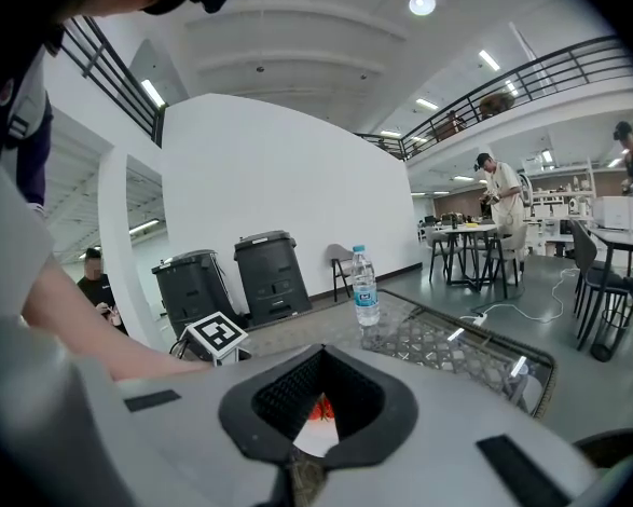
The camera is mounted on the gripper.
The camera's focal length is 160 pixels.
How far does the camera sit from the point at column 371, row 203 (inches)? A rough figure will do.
94 in.

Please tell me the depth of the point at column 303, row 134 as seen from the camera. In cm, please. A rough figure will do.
Looks like 208 cm.

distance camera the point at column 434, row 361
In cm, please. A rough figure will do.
24 cm.

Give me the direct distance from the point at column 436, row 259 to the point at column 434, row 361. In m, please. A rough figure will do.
Looks like 3.51 m.

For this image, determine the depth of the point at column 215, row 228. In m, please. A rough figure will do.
It's 1.88 m away.

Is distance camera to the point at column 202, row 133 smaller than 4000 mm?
yes

